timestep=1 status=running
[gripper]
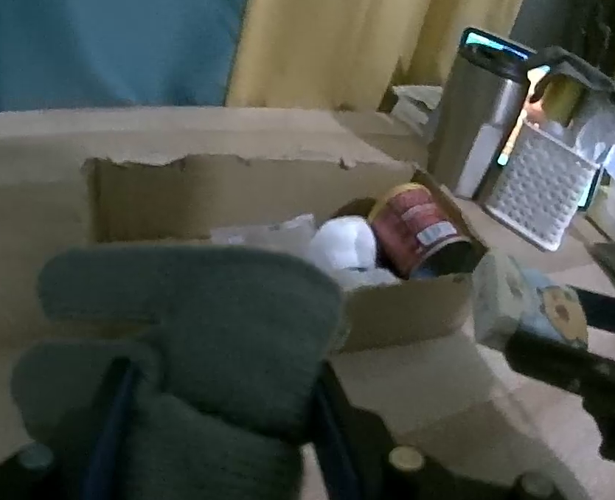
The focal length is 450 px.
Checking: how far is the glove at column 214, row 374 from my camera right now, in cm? 9.9 cm
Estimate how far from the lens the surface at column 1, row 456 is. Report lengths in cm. 16.7 cm
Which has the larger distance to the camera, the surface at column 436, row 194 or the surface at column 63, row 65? the surface at column 63, row 65
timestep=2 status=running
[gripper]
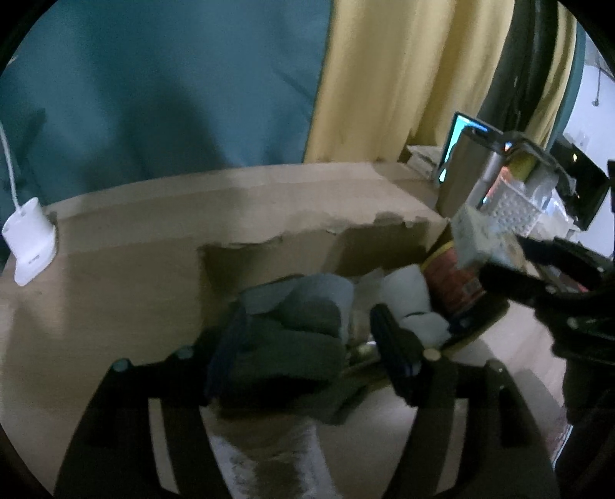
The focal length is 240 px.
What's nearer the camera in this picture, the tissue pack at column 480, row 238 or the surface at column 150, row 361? the tissue pack at column 480, row 238
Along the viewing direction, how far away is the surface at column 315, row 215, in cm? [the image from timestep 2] 32.1 cm
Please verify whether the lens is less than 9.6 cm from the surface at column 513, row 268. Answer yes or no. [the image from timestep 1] no
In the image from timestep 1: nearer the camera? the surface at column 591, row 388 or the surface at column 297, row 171 the surface at column 591, row 388
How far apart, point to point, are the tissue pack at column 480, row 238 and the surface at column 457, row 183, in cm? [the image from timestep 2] 26.2 cm
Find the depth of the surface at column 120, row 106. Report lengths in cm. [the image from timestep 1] 49.0 cm
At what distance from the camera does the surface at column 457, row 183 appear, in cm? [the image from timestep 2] 31.4 cm
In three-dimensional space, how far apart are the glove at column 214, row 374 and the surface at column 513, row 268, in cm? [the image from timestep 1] 16.5 cm
